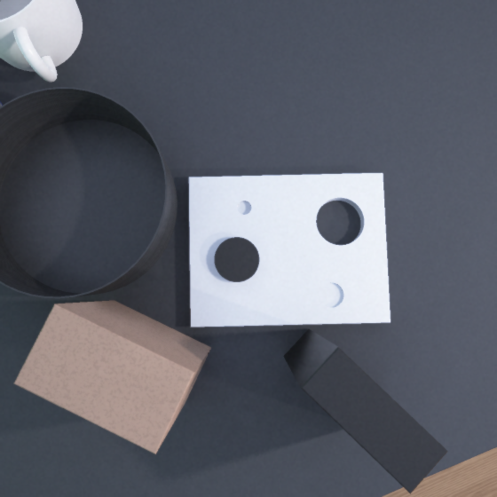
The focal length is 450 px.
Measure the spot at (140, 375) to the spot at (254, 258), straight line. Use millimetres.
149 millimetres
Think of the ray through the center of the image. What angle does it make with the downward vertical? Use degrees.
5 degrees
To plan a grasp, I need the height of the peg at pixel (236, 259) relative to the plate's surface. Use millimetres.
6 millimetres
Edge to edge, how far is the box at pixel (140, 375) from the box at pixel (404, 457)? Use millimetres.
63 millimetres
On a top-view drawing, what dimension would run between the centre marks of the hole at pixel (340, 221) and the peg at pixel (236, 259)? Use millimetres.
96 millimetres
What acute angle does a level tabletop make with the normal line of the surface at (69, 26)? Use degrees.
5 degrees
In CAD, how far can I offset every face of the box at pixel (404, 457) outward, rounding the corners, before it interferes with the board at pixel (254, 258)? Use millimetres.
5 millimetres
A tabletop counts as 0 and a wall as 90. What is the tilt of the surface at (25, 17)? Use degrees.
90 degrees
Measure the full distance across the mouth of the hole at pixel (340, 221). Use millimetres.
42 millimetres
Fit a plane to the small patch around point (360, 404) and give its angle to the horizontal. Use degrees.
0 degrees
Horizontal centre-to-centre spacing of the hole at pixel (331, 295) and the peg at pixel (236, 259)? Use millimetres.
86 millimetres
